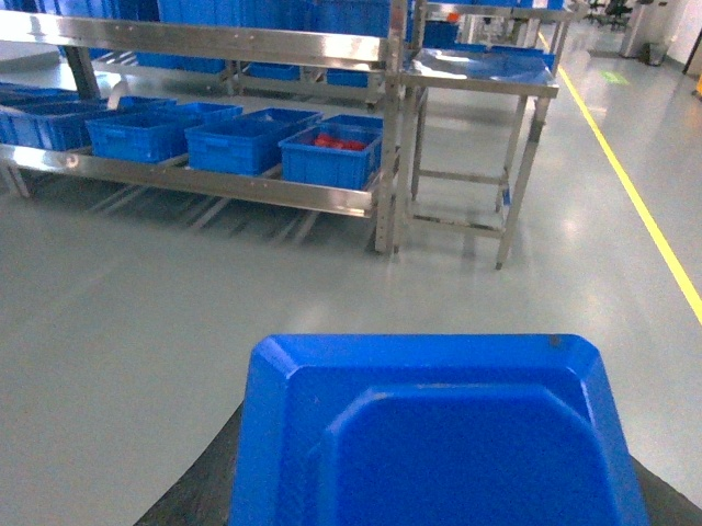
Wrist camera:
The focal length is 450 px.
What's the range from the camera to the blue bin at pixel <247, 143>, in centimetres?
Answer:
I'd say 178.7 centimetres.
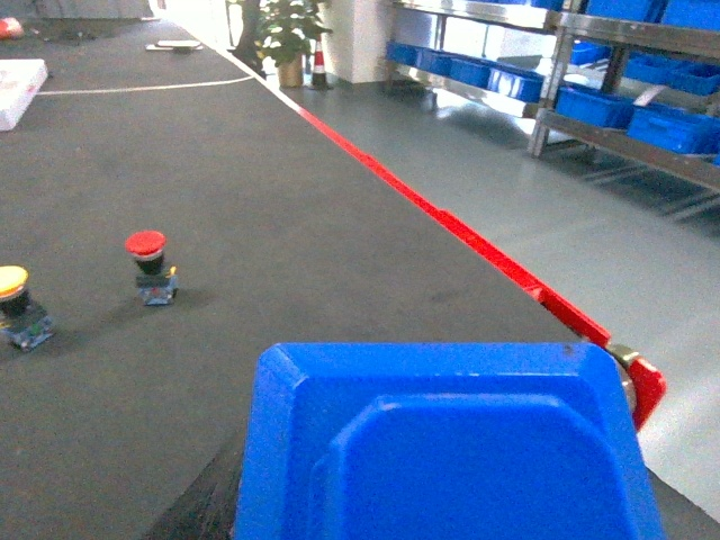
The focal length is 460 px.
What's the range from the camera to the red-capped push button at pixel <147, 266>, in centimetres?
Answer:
I'd say 47.3 centimetres.
